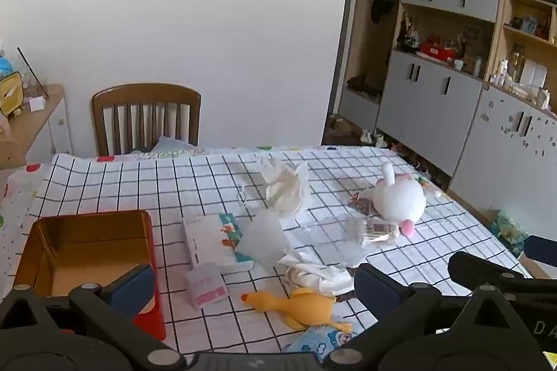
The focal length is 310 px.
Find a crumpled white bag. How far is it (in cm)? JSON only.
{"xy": [286, 185], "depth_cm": 53.3}
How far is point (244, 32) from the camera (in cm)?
122.3
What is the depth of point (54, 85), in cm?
102.2
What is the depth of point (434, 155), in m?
2.227
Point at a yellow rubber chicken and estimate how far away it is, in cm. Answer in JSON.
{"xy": [296, 309], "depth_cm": 34.9}
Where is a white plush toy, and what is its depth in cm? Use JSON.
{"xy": [400, 200], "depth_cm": 52.1}
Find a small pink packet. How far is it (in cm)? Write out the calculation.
Location: (207, 287)
Opposite edges: (197, 264), (211, 302)
Span in pixels = √((211 − 197)² + (302 − 264)²) = 40 px
True span ≈ 5.2 cm
Distance = focal length × true span ÷ span in pixels = 310 × 5.2 ÷ 40 = 40.3 cm
